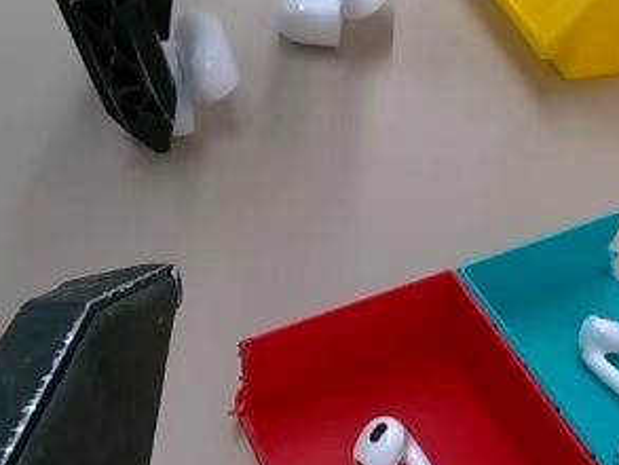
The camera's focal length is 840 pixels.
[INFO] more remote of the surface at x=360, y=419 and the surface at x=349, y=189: The surface at x=349, y=189
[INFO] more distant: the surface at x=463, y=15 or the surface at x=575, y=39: The surface at x=463, y=15
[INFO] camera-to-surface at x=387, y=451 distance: 9.3 in
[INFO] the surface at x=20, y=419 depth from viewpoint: 2.5 in
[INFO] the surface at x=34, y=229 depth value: 12.3 in
